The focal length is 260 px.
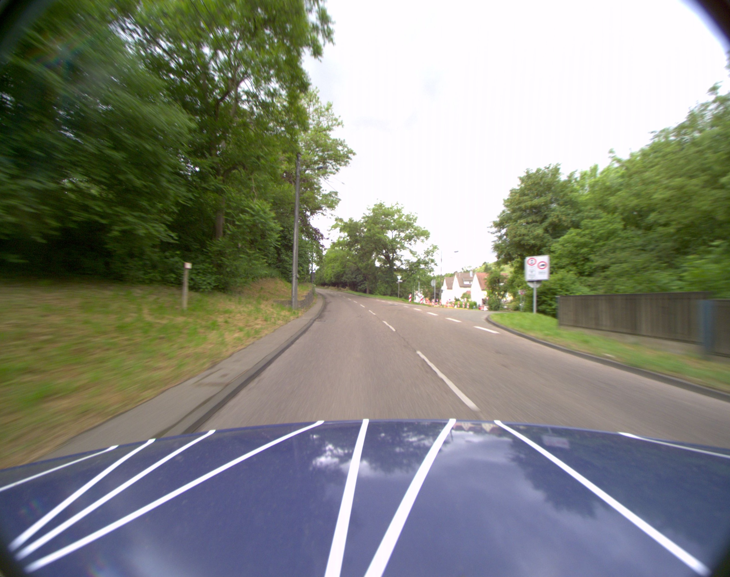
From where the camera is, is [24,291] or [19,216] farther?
[24,291]

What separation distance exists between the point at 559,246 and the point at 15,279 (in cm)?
3066

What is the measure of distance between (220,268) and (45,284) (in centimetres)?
706

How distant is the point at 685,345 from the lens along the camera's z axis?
4936mm

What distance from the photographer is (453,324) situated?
11.6 meters

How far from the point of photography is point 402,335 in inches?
361

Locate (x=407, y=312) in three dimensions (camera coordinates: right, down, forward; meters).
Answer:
(2.79, 1.43, 17.56)

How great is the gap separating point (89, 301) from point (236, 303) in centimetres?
568

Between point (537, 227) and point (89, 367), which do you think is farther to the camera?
point (537, 227)

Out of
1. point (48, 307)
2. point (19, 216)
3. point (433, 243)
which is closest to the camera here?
point (19, 216)

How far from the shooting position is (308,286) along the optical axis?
26.4 metres

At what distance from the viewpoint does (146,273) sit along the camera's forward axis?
31.8 feet

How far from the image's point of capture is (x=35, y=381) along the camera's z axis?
146 inches

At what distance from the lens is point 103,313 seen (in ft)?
21.9

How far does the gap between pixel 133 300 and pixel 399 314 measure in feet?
41.0

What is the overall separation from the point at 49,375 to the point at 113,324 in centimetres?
289

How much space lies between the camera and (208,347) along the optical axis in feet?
20.6

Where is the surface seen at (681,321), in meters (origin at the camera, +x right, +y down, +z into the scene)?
(6.19, 0.60, 5.03)

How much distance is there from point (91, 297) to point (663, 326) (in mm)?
14135

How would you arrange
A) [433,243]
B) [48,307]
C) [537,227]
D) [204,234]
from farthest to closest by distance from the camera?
1. [433,243]
2. [537,227]
3. [204,234]
4. [48,307]

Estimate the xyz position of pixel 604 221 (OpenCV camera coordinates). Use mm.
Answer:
(17881, -5262, 19227)

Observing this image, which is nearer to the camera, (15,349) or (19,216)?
(15,349)

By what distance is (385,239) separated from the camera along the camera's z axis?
116 feet
